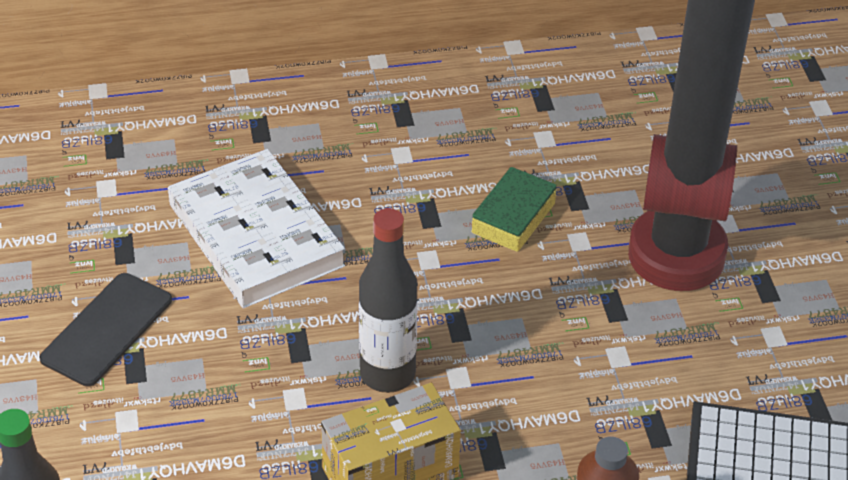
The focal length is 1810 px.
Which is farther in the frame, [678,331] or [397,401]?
[678,331]

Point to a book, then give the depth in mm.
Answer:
(256, 228), 2043 mm

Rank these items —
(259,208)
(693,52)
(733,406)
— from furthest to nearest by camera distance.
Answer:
(259,208) > (733,406) > (693,52)

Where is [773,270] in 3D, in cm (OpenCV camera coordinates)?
(39.6, 3.5, 205.2)

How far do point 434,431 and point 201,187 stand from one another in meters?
0.475

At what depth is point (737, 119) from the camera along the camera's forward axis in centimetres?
223.0

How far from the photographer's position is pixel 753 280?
6.696 ft

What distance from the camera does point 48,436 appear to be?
1869 mm

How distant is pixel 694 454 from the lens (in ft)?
6.071

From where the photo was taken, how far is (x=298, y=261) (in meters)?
2.009

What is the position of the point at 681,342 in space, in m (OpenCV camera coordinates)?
(0.281, 0.112, 1.974)

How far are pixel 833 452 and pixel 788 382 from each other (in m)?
0.110

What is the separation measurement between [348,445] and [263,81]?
0.647 m

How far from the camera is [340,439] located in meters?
1.775

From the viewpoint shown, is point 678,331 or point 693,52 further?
point 678,331

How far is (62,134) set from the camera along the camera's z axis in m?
2.189

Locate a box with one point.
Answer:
(393, 439)

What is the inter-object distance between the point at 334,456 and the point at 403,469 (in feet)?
0.228

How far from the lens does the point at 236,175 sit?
210.3cm
